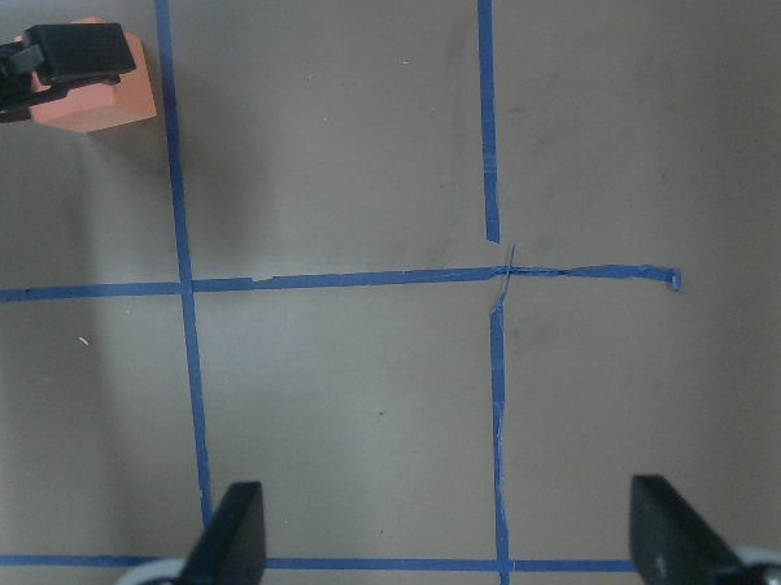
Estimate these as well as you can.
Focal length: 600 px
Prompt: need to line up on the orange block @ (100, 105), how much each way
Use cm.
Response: Adjust 21.4 cm to the left and 14.6 cm up.

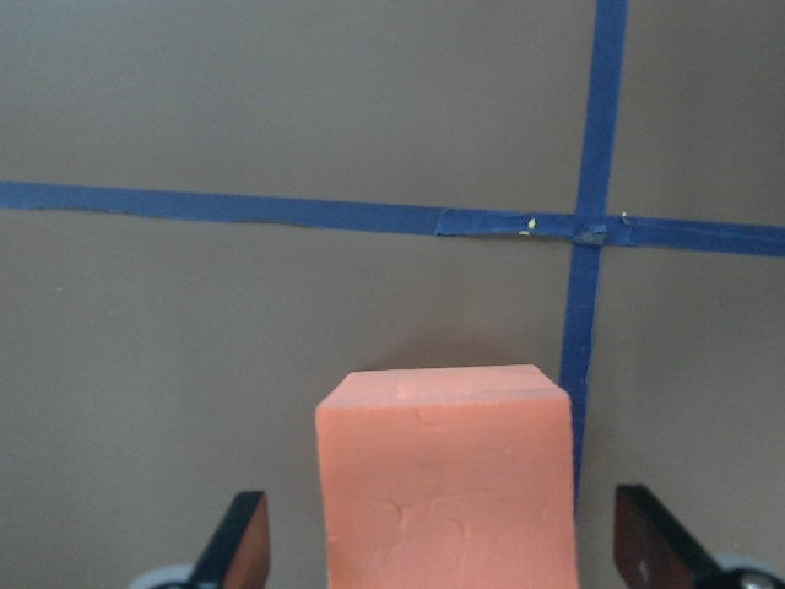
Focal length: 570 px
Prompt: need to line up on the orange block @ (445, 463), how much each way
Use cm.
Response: Adjust 0.0 cm to the right and 2.2 cm up.

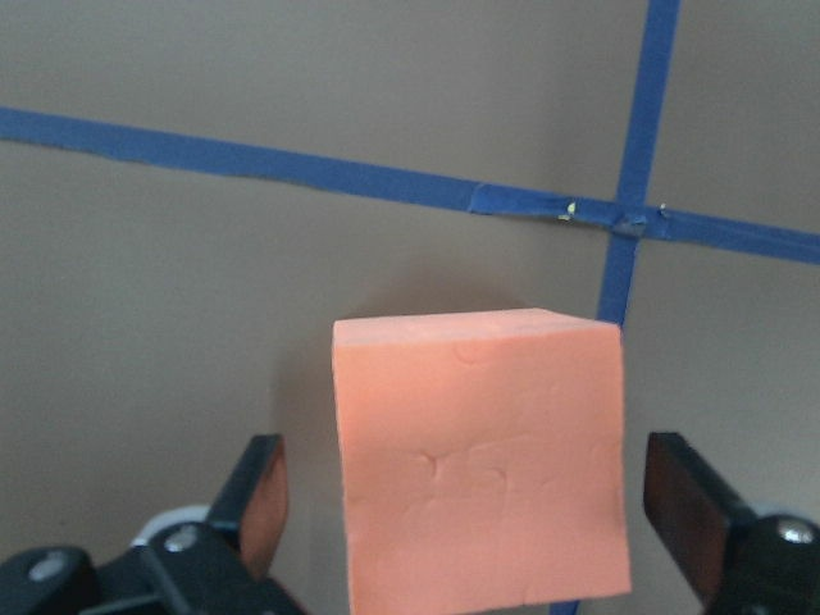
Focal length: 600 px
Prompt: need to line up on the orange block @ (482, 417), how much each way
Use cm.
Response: Adjust 0.2 cm to the right and 2.3 cm up.

